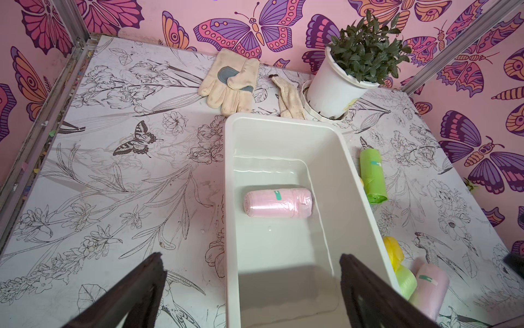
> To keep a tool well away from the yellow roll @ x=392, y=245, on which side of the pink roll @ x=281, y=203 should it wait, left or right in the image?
Left.
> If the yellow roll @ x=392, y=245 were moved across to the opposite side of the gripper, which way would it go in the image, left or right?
Left.
